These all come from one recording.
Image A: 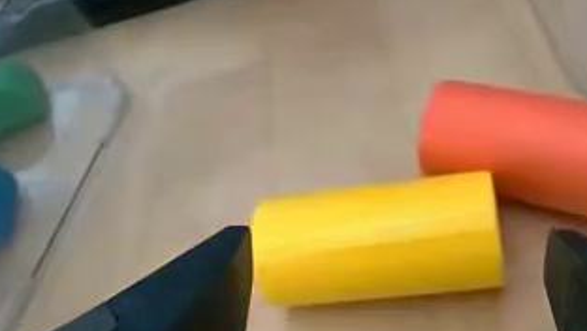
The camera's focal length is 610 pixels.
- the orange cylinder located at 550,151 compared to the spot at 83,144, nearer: the orange cylinder located at 550,151
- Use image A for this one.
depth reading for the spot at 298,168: 207 millimetres
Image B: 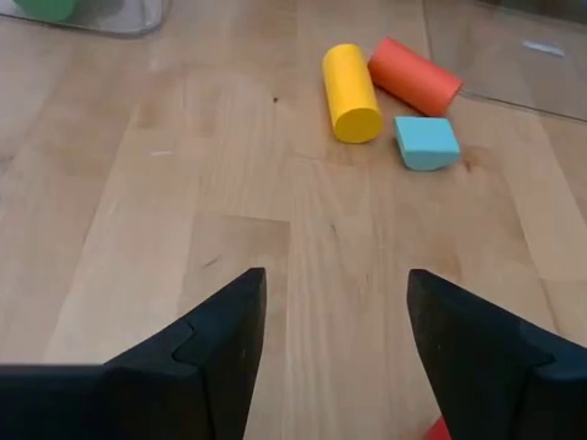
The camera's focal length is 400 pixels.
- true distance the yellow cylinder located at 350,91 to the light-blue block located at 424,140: 53 millimetres
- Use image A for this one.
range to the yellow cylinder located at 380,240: 146 millimetres
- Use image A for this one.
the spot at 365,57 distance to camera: 237 millimetres
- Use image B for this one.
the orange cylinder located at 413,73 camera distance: 256 millimetres
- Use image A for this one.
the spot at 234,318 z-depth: 95 millimetres
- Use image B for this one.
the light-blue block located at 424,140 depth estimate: 232 millimetres
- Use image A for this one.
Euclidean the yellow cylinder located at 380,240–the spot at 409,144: 60 millimetres
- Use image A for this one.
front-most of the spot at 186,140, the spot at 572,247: the spot at 572,247
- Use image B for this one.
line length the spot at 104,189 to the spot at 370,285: 141 millimetres
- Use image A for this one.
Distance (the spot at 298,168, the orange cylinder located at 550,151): 86 millimetres
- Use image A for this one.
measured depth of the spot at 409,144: 198 millimetres
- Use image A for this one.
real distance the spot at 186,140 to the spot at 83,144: 48 millimetres
